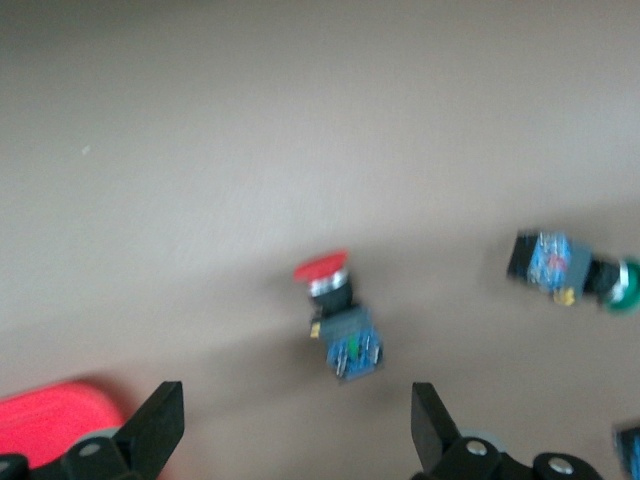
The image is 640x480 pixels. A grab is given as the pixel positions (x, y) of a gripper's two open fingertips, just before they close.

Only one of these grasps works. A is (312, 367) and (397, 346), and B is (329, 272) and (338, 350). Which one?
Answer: A

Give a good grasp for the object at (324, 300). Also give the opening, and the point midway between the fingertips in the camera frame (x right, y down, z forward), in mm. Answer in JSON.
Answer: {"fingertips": [[293, 329], [377, 297]], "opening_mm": 62, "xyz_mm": [9, 48, 269]}

